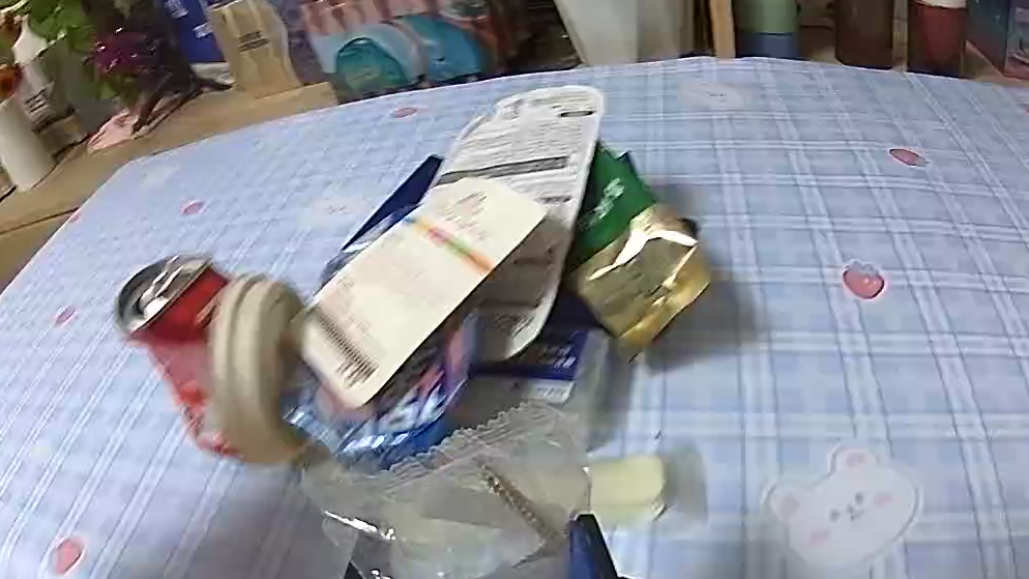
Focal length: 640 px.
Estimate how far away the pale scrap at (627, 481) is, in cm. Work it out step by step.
Physical span ≈ 2.8 cm
Edge pixels: (626, 455), (630, 525)
Span in the image = √((630 − 626)² + (525 − 455)²) = 70 px
Depth = focal length × physical span ÷ span in the image = 640 × 2.8 ÷ 70 = 25.6 cm
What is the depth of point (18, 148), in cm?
100.6
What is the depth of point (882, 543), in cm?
20.4
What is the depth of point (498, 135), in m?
0.332
